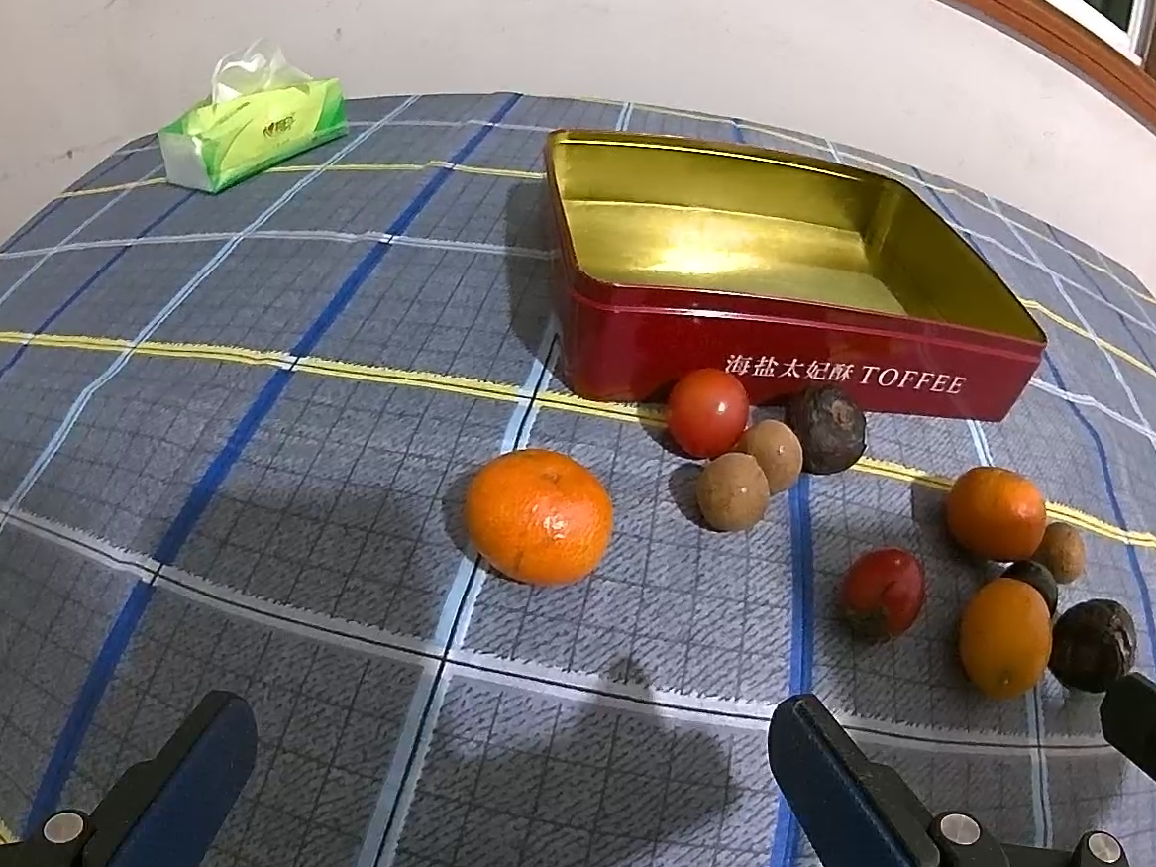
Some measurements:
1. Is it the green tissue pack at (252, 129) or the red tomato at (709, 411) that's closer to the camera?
The red tomato
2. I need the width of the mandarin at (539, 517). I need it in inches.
~1.6 inches
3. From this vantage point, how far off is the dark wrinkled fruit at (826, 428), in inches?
~7.7 inches
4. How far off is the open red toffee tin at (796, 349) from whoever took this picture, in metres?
~0.204 metres
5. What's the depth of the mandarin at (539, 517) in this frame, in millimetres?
~159 millimetres
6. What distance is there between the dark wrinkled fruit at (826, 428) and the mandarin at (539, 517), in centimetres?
~11.5 centimetres
